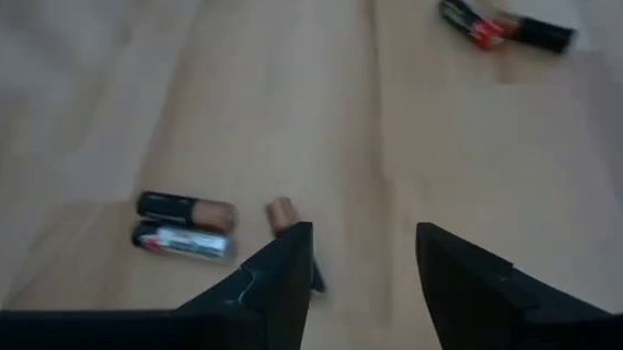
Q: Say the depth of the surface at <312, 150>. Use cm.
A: I'd estimate 20.0 cm.
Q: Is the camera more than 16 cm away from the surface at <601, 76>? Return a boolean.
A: true
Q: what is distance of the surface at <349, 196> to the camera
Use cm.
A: Around 18.2 cm.
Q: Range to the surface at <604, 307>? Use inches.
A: Its depth is about 5.5 in.
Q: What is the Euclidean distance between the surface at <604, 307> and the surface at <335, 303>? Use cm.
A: Around 11.2 cm, point to point.
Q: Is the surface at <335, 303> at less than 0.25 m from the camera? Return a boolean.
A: true
